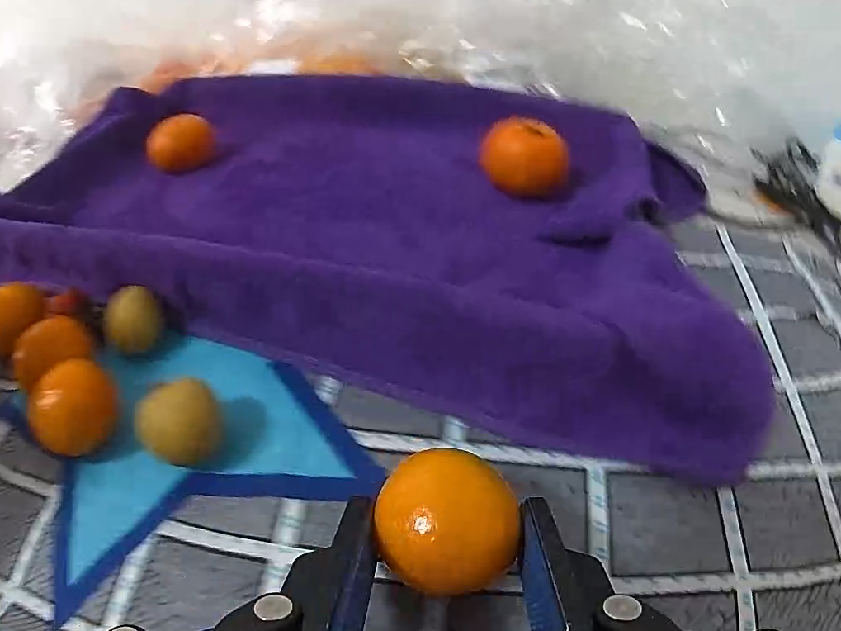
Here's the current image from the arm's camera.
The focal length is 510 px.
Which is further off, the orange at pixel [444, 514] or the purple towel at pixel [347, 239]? purple towel
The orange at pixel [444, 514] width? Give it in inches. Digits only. 1.2
